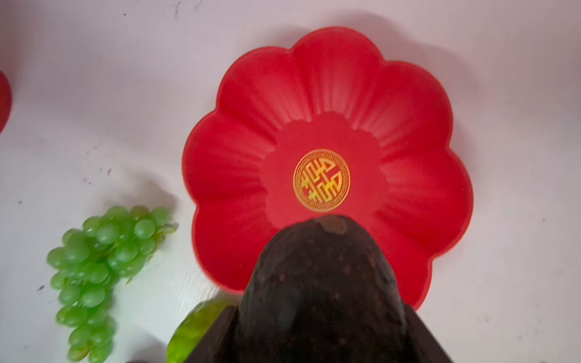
the fruit bowl near <322, 87> vs the blackish avocado near <322, 301> nearer ... the blackish avocado
greater camera distance (the spot at <290, 127>, the spot at <133, 164>) ... the spot at <133, 164>
larger camera distance the spot at <104, 246> or the spot at <279, 240> ... the spot at <104, 246>
depth at the spot at <510, 136> ... 10 inches
depth of the spot at <548, 230> ... 9 inches
sensor-to-spot at <369, 252> distance ... 3 inches
